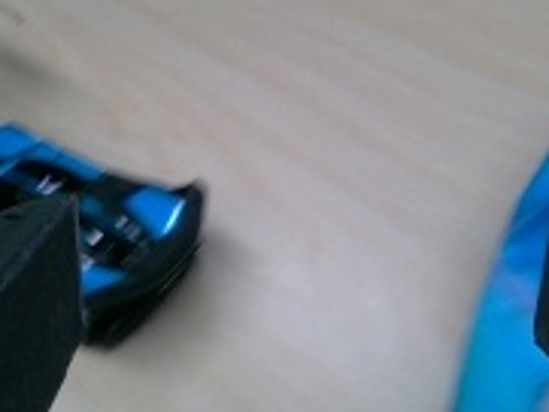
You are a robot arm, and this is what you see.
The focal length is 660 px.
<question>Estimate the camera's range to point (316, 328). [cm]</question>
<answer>I'd estimate 24.0 centimetres.</answer>
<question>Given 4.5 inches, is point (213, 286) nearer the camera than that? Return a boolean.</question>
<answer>False</answer>
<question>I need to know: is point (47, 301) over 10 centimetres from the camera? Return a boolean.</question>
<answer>False</answer>
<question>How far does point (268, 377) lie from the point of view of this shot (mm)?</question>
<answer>It's roughly 227 millimetres from the lens.</answer>
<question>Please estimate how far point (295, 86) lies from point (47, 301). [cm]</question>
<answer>I get 27.9 centimetres.</answer>
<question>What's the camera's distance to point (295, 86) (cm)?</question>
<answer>Close to 34.8 centimetres.</answer>
